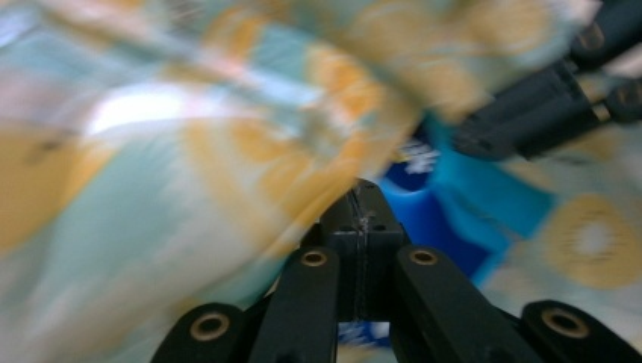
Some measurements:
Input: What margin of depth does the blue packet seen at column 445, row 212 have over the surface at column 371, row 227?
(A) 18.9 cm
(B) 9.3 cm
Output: B
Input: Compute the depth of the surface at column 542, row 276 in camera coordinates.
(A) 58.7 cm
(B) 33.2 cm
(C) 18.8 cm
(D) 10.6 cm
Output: C
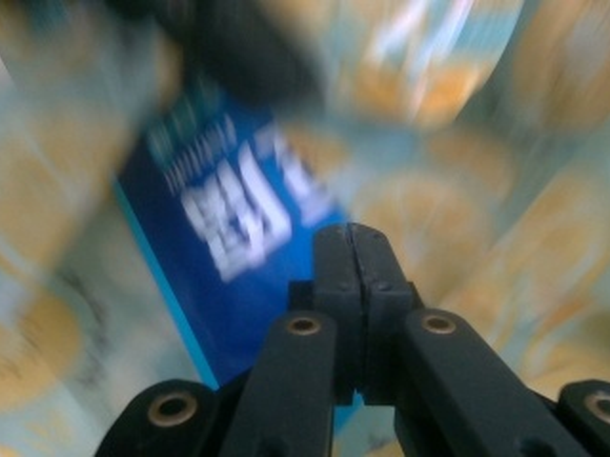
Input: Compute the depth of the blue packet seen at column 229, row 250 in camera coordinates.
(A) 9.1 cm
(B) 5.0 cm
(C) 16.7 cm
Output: C
